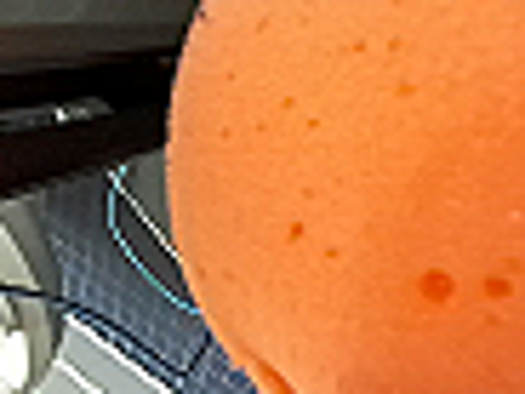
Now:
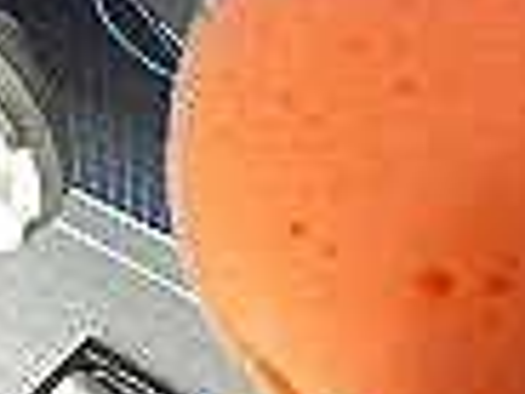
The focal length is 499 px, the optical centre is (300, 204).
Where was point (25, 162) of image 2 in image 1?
[18, 343]
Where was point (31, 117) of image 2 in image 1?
[32, 305]
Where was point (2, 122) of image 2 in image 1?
[4, 311]
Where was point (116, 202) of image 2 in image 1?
[99, 331]
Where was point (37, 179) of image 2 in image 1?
[26, 355]
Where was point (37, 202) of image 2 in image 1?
[23, 374]
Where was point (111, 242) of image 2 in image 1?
[86, 373]
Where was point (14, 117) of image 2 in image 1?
[16, 303]
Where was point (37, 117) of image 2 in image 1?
[37, 303]
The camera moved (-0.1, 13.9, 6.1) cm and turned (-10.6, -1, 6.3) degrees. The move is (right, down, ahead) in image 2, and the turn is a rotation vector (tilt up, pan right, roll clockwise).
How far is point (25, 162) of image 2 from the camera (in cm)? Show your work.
Match in image 1: (18, 343)
Lens distortion: small
Corrected for the turn = (18, 343) rotated by (10.6, 1, -6.3) degrees = (51, 275)
Shift in y = 275 - 162 = 113 px
Pixels from centre = 275 - 204 = 71 px
Depth = (focal length * move down - pixels from centre * move ahead) / shift = (499 * 13.9 - 71 * 6.1) / 113 = (6936.1 - 433.1) / 113 = 6503 / 113 = 57.5 cm
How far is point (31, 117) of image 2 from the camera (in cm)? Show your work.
Match in image 1: (32, 305)
Lens distortion: small
Corrected for the turn = (32, 305) rotated by (10.6, 1, -6.3) degrees = (57, 238)
Shift in y = 238 - 117 = 121 px
Pixels from centre = 238 - 204 = 34 px
Depth = (focal length * move down - pixels from centre * move ahead) / shift = (499 * 13.9 - 34 * 6.1) / 121 = (6936.1 - 207.4) / 121 = 6728.7 / 121 = 55.6 cm
